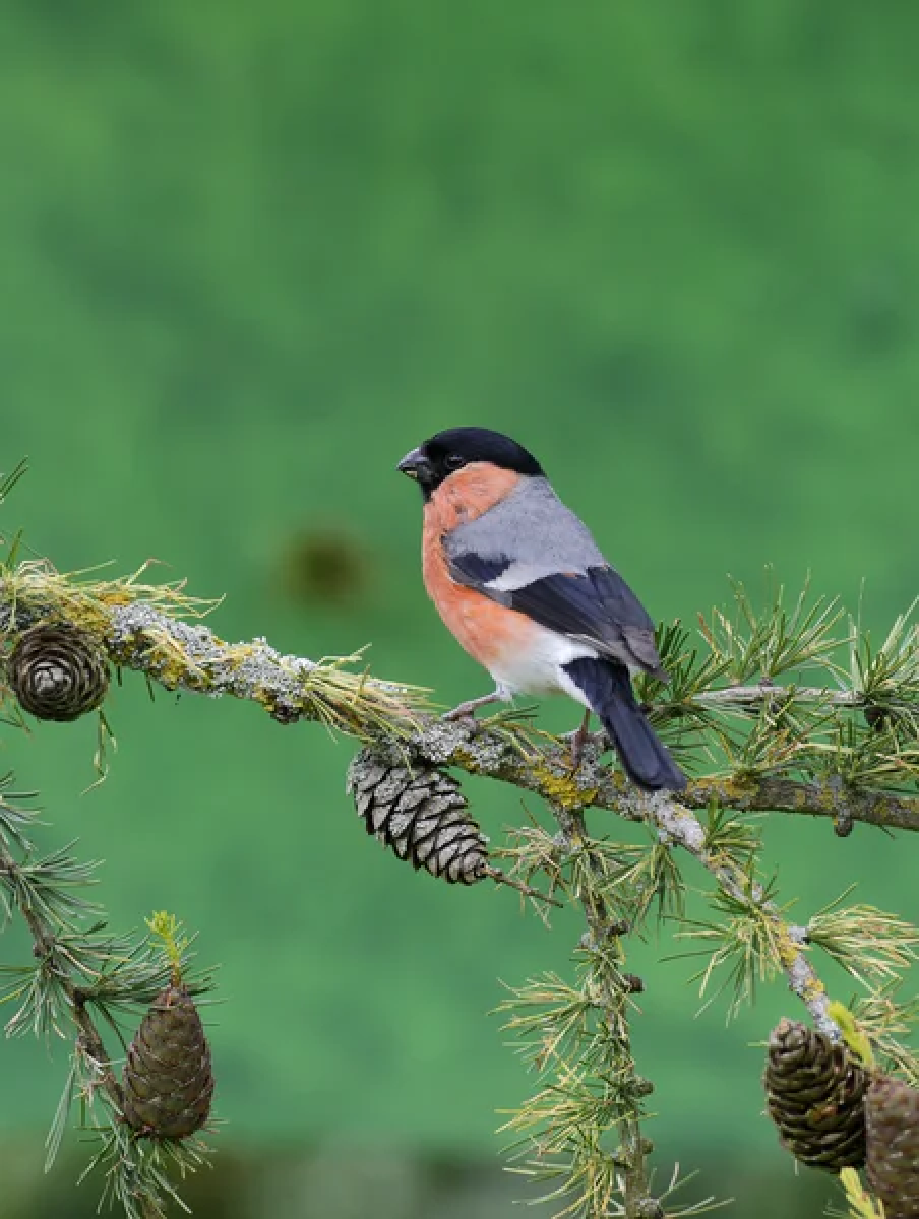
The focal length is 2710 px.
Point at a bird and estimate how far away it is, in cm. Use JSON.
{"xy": [535, 590], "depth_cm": 103.5}
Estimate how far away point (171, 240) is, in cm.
112.5
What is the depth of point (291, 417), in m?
1.12
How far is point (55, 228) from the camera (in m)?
1.13
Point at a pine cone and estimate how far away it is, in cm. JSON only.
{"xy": [816, 1098], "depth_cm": 69.6}
